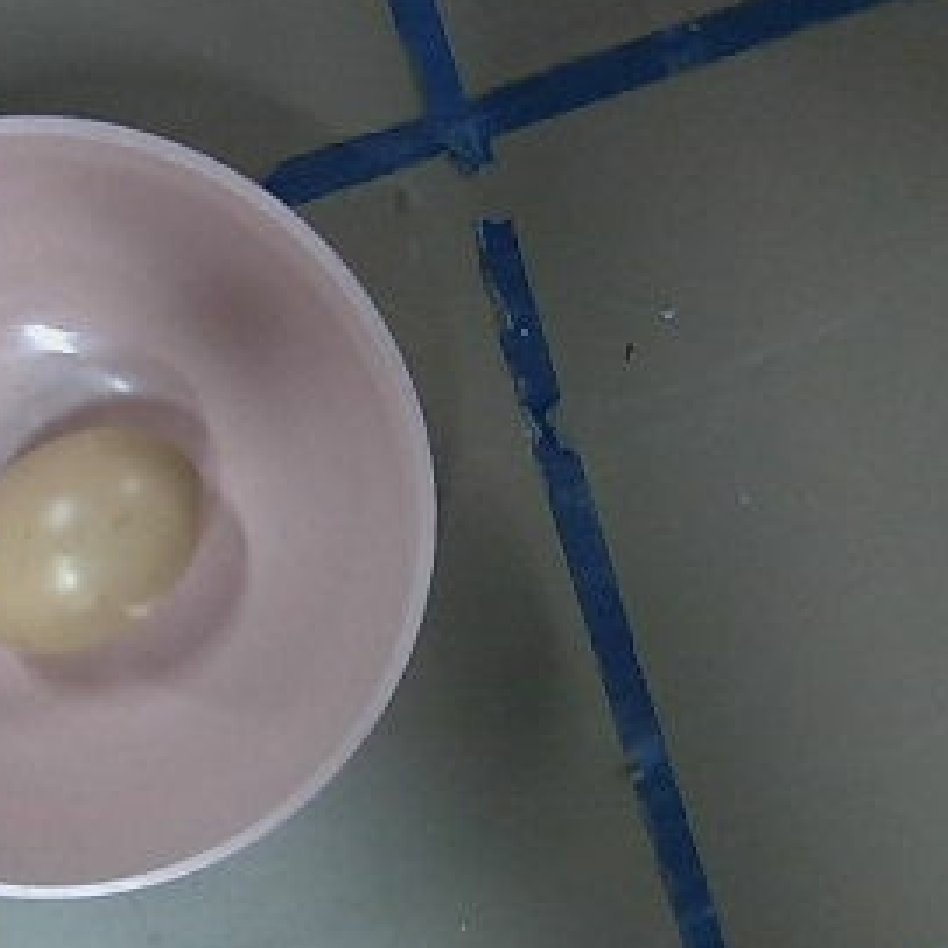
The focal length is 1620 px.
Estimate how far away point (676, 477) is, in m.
0.370
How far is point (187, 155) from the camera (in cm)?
28.7
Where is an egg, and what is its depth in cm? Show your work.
Position in the image: (78, 540)
Opposite edges: (7, 467), (151, 611)
Span in the image = sqrt((151 - 7)**2 + (611 - 467)**2) = 204 px
Physical span ~ 4.4 cm
Distance from the camera = focal length * physical span / span in the image = 1620 * 4.4 / 204 = 34.9 cm
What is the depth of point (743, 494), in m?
0.372
